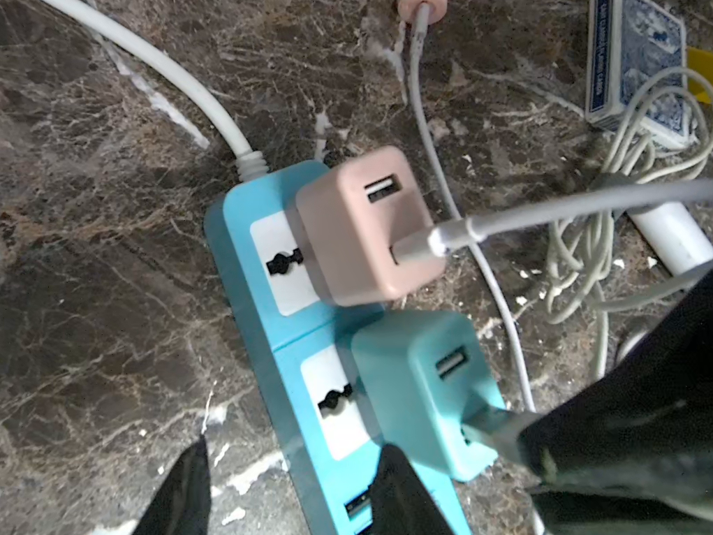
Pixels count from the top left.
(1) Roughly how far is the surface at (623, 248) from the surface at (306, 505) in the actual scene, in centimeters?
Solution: The estimated distance from the surface at (306, 505) to the surface at (623, 248) is 23.3 cm.
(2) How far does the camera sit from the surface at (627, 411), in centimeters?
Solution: The estimated depth of the surface at (627, 411) from the camera is 12.2 cm.
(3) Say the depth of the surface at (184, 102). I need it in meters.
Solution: The depth of the surface at (184, 102) is 0.187 m.
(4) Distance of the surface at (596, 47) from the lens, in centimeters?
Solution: Looking through the camera, the surface at (596, 47) is about 31.4 cm away.
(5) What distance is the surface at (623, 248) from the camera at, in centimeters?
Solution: The surface at (623, 248) has a depth from the camera of 30.9 cm.
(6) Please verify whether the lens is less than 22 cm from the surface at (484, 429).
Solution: Yes.
